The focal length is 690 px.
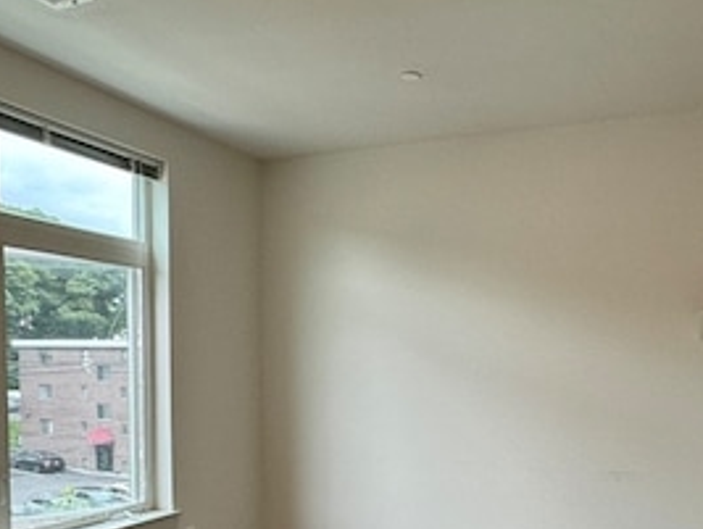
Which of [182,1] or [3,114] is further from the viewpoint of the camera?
[3,114]

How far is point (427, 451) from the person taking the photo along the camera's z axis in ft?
12.6

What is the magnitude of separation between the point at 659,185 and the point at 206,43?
2.18 meters

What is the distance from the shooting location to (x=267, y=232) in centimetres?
459

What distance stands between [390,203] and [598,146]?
1.22 metres

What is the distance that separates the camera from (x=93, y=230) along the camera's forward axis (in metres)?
3.61

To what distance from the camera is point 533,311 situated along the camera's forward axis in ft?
11.9

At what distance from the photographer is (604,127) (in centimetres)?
359

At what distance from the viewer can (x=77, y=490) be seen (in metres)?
3.40

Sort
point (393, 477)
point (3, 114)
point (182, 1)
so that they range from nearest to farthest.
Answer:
1. point (182, 1)
2. point (3, 114)
3. point (393, 477)

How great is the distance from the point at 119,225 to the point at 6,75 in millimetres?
839

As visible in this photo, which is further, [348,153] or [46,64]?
[348,153]

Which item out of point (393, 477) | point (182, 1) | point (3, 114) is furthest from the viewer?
point (393, 477)

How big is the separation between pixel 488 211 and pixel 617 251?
2.46ft

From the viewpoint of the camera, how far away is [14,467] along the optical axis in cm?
308

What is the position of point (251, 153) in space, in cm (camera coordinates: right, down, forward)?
(-57, -62, 454)

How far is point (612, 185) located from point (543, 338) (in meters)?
0.85

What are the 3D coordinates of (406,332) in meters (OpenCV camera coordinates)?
(0.35, 0.43, 4.00)

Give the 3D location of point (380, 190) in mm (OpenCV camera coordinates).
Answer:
(205, -391, 4210)

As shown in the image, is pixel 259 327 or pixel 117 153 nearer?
pixel 117 153

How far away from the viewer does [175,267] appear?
391 cm

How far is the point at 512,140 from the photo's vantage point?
3841mm

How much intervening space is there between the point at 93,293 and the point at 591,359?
2.52 meters
